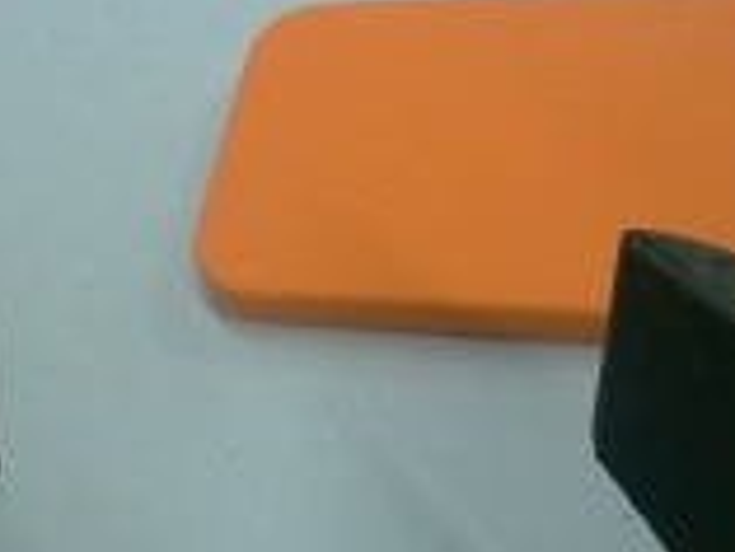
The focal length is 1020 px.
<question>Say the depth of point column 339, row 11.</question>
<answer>0.22 m from the camera.</answer>
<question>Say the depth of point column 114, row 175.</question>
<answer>0.23 m from the camera.</answer>
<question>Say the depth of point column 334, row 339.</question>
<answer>0.19 m from the camera.</answer>
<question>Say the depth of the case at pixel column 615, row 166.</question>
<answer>0.19 m from the camera.</answer>
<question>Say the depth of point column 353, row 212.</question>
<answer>0.19 m from the camera.</answer>
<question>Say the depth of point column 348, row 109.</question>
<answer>0.21 m from the camera.</answer>
